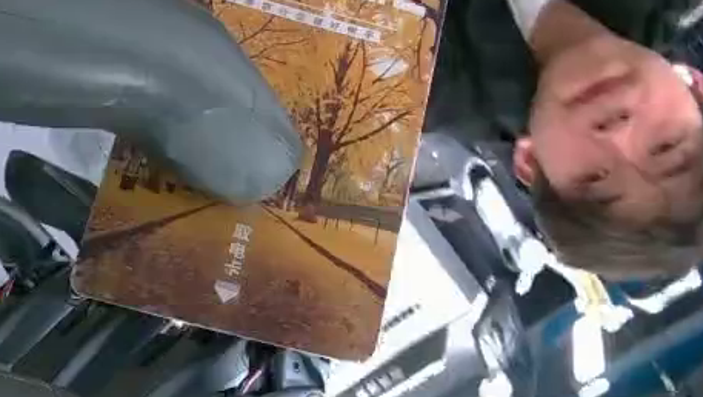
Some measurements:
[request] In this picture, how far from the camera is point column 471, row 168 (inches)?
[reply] ~80.5in.
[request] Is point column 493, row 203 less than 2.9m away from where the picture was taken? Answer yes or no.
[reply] Yes.
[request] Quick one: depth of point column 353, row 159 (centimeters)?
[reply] ~12.3cm.
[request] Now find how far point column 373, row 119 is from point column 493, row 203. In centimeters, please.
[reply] ~191.3cm.
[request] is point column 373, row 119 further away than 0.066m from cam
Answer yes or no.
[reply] Yes.
